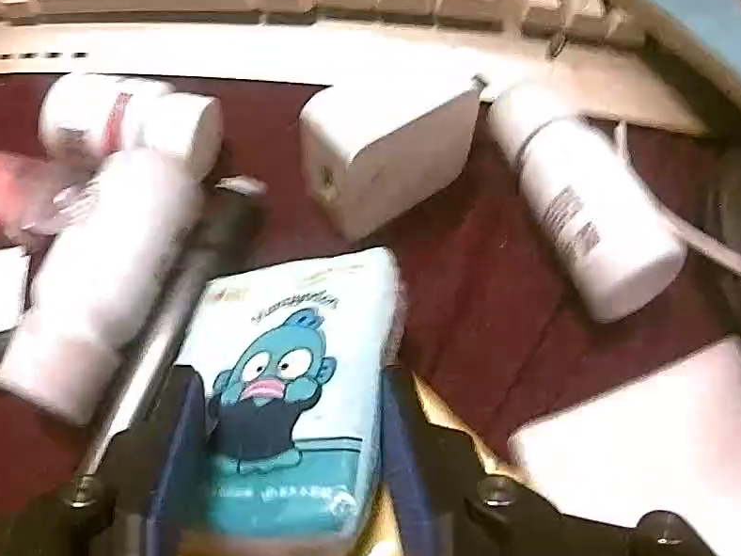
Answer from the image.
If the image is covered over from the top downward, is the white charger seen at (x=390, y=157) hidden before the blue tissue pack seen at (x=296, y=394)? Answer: Yes
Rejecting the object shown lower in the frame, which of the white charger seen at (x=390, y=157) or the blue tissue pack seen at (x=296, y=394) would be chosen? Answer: The white charger
